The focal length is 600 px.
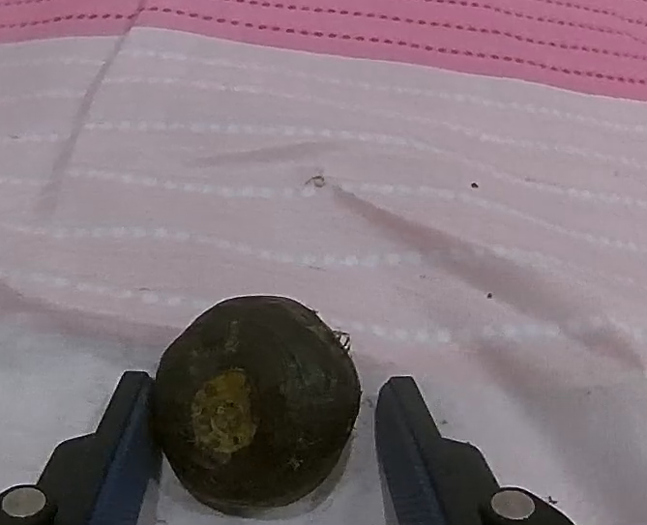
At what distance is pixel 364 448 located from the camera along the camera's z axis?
0.12m

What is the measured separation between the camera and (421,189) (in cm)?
16.5

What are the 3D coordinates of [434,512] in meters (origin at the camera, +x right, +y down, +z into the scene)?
(0.017, 0.036, 0.080)

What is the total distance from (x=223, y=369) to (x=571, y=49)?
0.20 m

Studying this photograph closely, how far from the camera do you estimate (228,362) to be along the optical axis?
10.0 centimetres

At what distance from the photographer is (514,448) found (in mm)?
123

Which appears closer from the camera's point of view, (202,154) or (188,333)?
(188,333)

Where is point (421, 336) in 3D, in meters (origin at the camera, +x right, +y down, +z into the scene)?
(0.023, 0.017, 0.138)

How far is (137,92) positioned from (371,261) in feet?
0.30

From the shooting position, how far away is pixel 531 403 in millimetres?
130

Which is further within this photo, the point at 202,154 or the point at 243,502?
the point at 202,154

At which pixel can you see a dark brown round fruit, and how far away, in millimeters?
(254, 412), 97 millimeters

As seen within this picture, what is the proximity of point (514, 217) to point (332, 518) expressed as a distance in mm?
98

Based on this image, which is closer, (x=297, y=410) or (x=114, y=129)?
(x=297, y=410)

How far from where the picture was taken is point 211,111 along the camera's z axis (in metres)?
0.18

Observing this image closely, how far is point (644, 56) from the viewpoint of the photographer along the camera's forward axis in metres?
0.23

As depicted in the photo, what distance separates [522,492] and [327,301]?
0.07 m

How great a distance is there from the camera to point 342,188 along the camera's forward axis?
16.3cm
